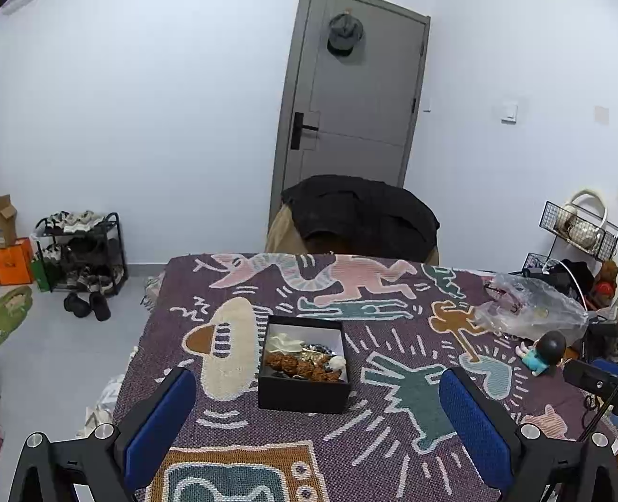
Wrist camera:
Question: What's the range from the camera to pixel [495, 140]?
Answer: about 42.9 inches

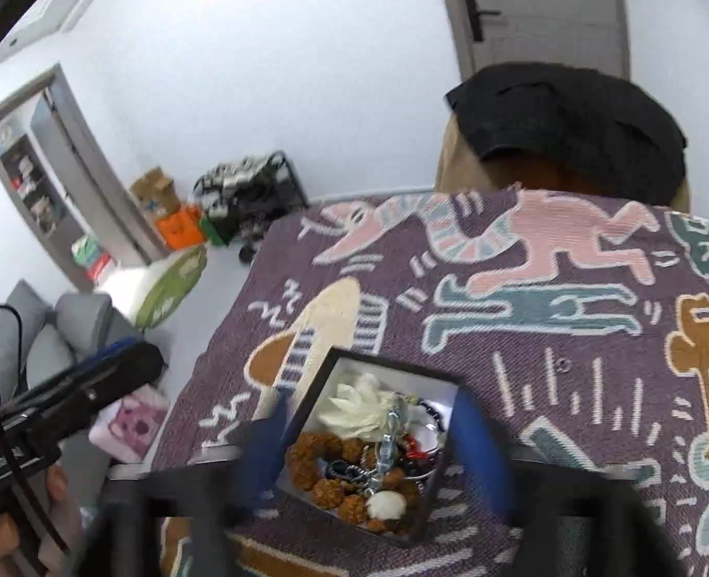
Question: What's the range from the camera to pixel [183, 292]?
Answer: about 74.8 inches

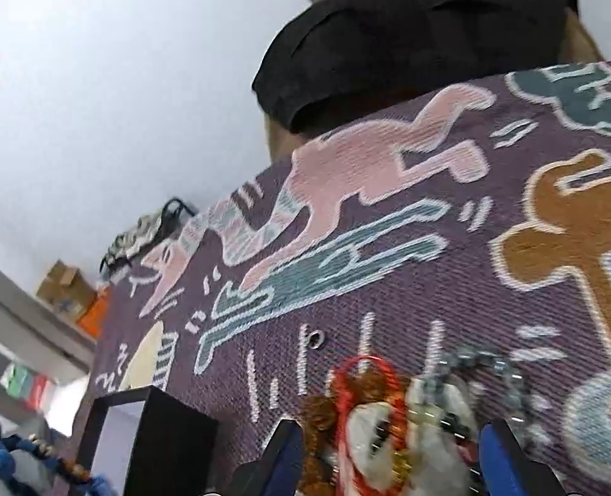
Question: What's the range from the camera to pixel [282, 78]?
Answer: about 21.2 inches

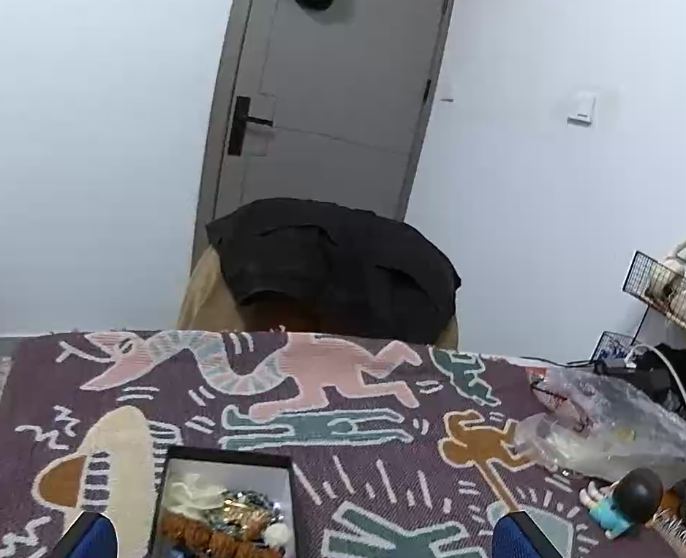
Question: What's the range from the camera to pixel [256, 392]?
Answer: about 20.5 inches

